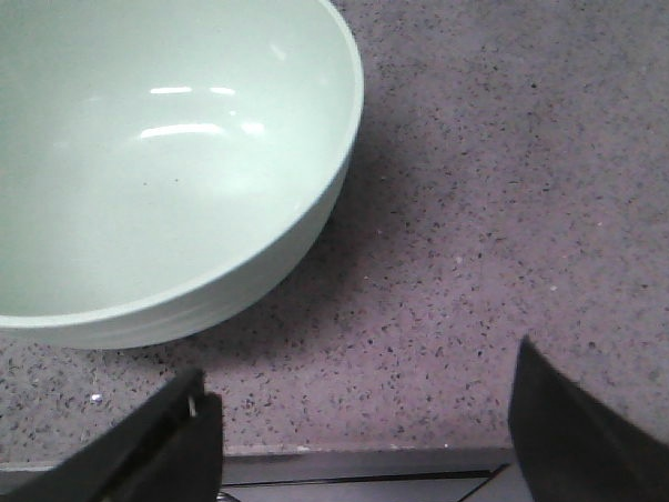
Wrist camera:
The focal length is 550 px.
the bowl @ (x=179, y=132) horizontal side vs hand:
Left
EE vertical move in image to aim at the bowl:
Up
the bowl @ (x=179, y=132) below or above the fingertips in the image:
Above
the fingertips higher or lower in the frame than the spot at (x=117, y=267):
Lower
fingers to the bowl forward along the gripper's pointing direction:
21.4 centimetres
